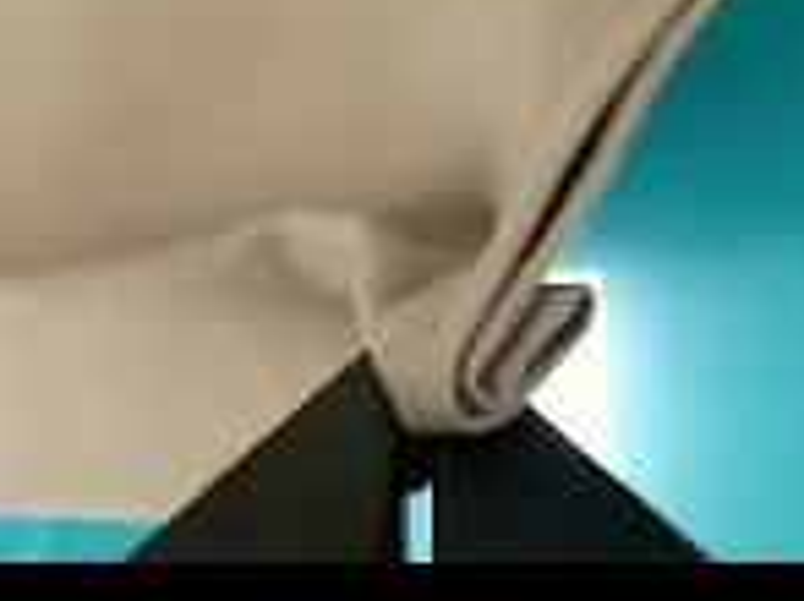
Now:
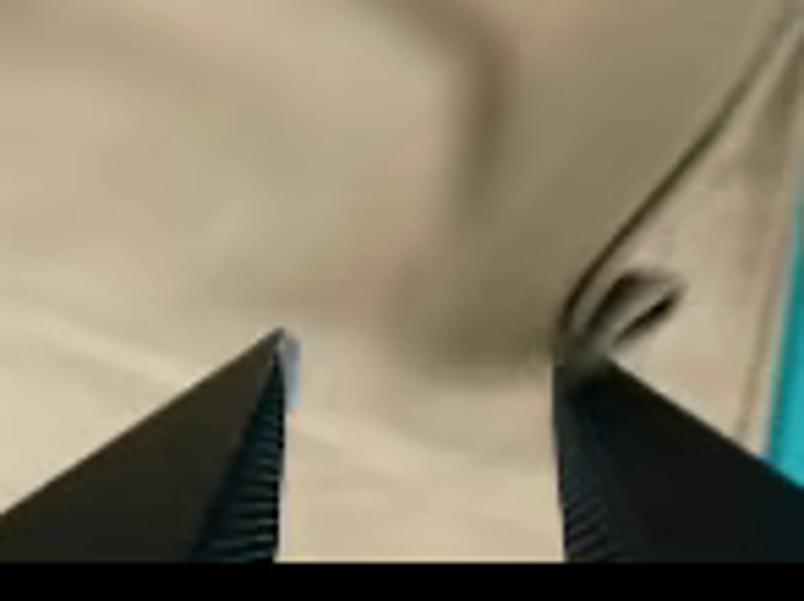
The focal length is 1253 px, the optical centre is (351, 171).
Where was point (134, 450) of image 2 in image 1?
on the gripper
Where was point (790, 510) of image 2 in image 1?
on the gripper
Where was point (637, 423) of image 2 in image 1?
on the gripper
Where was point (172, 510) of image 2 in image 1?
on the gripper
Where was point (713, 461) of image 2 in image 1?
on the gripper
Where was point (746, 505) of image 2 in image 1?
on the gripper
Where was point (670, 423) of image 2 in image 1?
on the gripper
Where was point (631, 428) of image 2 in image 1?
on the gripper
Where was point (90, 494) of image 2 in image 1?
on the gripper
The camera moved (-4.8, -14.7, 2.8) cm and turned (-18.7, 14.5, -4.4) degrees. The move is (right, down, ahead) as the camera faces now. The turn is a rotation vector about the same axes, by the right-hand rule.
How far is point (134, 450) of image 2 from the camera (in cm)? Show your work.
Same point in image 1: it moves with the camera, so can't triangulate
Estimated depth ≈ 12.9 cm
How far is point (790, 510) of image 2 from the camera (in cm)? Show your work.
Same point in image 1: it moves with the camera, so can't triangulate
Estimated depth ≈ 11.2 cm
